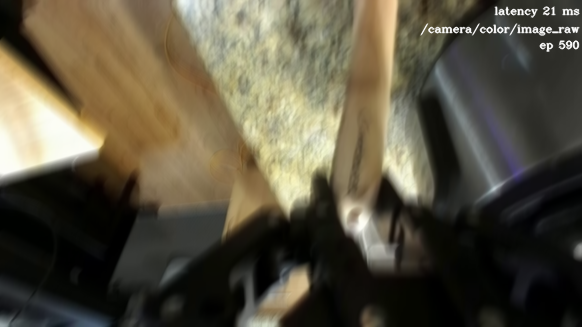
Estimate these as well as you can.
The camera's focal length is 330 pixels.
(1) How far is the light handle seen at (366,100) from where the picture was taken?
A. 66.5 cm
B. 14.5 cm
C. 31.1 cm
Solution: B. 14.5 cm
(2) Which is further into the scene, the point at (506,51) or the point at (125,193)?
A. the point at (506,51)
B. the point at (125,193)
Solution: B. the point at (125,193)
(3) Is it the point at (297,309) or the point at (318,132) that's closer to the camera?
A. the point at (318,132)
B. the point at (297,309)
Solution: B. the point at (297,309)
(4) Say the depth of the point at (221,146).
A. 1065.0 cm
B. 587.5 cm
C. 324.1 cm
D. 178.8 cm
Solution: D. 178.8 cm
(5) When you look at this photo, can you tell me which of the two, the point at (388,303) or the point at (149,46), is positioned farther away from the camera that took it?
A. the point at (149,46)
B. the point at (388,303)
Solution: A. the point at (149,46)
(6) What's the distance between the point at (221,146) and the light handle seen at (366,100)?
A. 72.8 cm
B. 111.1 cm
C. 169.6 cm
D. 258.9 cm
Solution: C. 169.6 cm
